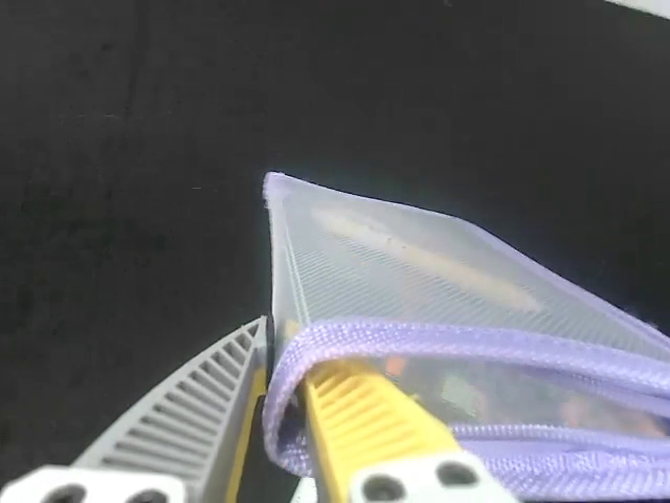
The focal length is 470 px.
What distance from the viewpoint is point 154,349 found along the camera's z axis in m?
0.289

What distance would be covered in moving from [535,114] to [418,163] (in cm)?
10.7

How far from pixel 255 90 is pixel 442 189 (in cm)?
15.4

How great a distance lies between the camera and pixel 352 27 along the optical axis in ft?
1.217

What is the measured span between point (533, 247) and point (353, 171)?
0.450ft

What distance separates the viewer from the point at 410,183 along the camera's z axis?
13.33 inches

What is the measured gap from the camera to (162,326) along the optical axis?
293 millimetres

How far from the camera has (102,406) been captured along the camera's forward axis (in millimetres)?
276

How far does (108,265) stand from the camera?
0.989 ft

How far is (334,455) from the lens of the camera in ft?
0.278

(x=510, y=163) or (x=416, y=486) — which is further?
(x=510, y=163)

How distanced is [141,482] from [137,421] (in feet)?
0.063

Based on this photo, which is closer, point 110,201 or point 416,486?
point 416,486

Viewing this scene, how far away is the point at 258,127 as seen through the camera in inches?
13.36

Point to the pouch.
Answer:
(419,263)

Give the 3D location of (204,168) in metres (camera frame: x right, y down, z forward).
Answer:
(-0.089, -0.057, 0.326)

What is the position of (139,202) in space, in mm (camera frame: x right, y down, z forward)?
(-129, -32, 316)

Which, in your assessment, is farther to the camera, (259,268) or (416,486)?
(259,268)
